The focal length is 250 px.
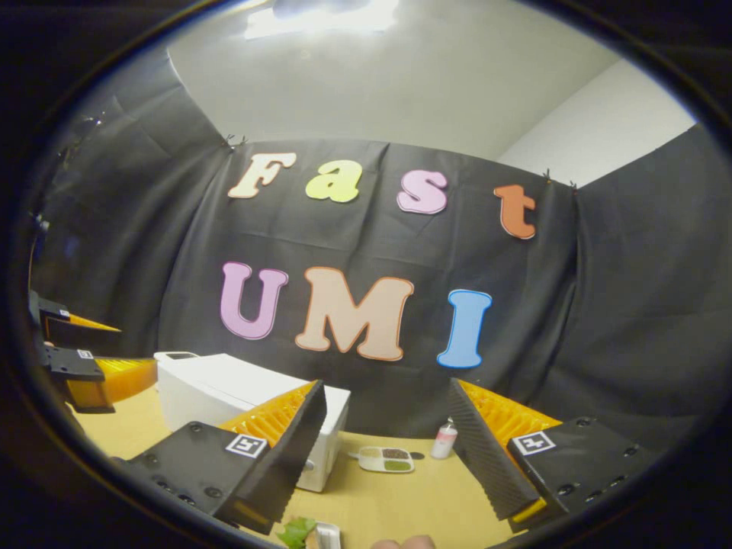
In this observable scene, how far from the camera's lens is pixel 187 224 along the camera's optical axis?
2.803 feet

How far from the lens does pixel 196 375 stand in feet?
1.344

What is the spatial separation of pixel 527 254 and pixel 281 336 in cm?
99.0

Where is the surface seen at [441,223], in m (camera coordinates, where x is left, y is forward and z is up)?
(-0.278, 0.861, 0.218)

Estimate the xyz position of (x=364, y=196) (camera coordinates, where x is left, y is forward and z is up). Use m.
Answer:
(0.012, 0.914, 0.349)

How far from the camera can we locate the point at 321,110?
1.729 meters

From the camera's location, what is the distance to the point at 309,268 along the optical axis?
2.767ft

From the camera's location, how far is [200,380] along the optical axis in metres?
0.396

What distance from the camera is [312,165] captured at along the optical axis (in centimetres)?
96.8

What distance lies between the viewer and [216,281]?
0.838 m

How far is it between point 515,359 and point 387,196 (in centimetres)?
85.3

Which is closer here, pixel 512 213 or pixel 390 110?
pixel 512 213

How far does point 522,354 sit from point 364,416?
621mm

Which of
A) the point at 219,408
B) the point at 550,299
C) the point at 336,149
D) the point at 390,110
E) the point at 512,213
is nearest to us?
the point at 219,408

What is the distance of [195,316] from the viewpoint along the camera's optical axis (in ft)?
2.647

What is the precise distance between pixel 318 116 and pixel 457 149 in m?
1.416

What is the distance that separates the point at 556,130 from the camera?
1.105 metres

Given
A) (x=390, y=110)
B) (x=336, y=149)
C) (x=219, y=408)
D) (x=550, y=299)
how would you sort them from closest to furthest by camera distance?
(x=219, y=408), (x=550, y=299), (x=336, y=149), (x=390, y=110)

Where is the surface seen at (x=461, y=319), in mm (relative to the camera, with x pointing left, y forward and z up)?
(-323, 765, -172)

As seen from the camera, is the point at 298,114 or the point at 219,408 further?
the point at 298,114

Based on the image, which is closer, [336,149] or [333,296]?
[333,296]

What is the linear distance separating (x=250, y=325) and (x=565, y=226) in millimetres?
1371

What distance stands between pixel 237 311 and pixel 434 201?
89.3 centimetres
